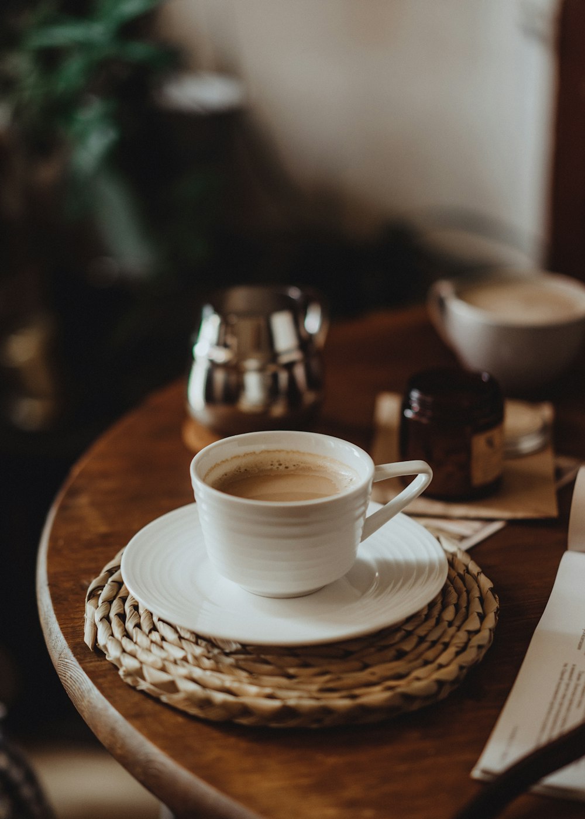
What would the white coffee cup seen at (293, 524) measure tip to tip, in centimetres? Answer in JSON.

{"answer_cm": 10.7}

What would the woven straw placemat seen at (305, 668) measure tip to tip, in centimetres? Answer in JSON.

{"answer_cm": 17.5}

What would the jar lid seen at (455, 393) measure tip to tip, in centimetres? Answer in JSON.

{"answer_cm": 5.6}

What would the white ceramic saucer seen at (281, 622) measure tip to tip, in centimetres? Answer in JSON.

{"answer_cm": 14.9}

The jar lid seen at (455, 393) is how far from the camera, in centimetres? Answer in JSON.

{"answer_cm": 70.0}

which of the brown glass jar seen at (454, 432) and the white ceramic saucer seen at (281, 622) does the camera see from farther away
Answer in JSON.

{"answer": "brown glass jar"}

